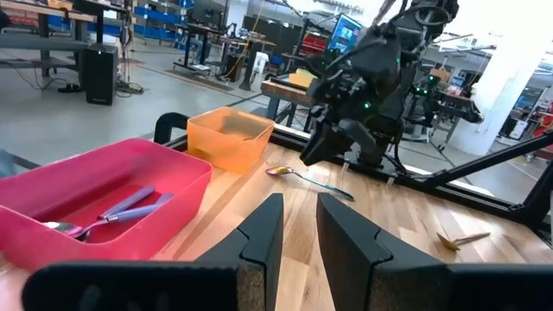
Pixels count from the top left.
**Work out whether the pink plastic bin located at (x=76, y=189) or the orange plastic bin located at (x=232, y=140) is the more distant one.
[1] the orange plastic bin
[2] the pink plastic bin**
[1] the orange plastic bin

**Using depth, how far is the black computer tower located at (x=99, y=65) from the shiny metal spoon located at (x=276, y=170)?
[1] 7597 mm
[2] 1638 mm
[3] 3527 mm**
[3] 3527 mm

